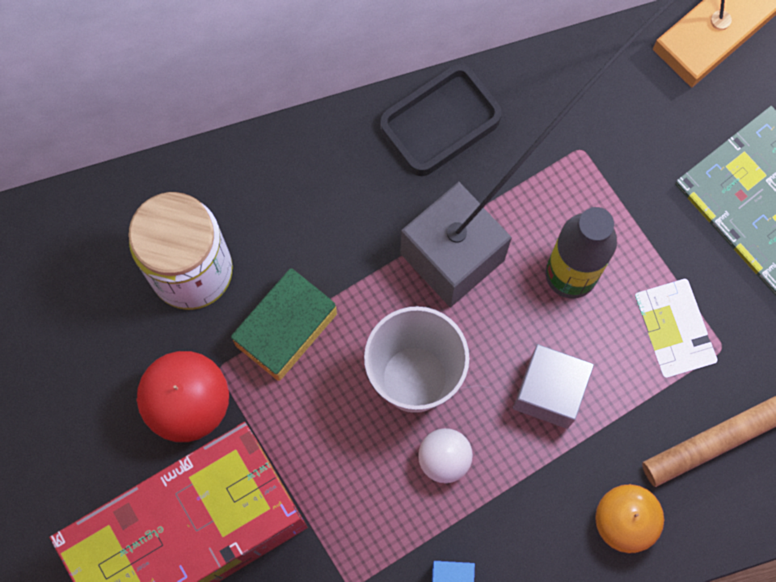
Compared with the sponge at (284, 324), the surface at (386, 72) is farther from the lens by 43 cm.
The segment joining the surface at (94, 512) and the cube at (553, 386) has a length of 42 cm.
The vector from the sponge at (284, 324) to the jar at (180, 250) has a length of 13 cm.
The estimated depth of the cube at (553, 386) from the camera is 120 cm.
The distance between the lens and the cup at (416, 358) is 126 cm.
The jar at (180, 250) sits 116 cm from the camera.
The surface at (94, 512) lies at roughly 113 cm from the camera.
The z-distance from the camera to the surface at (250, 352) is 123 cm.
